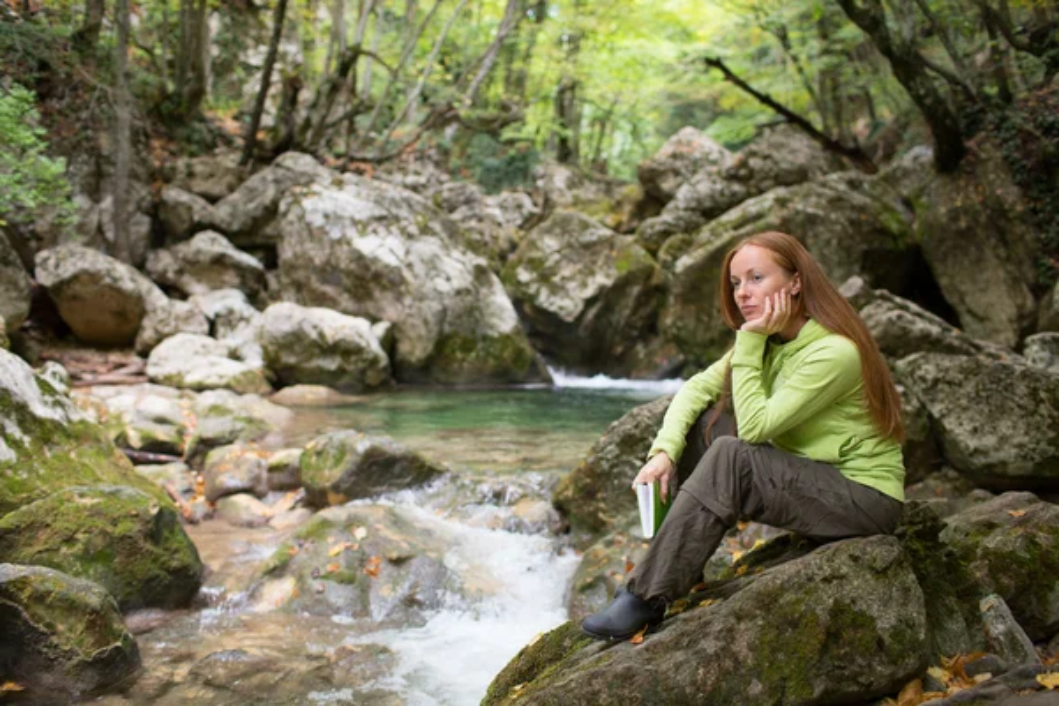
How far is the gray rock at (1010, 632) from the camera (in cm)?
241.4
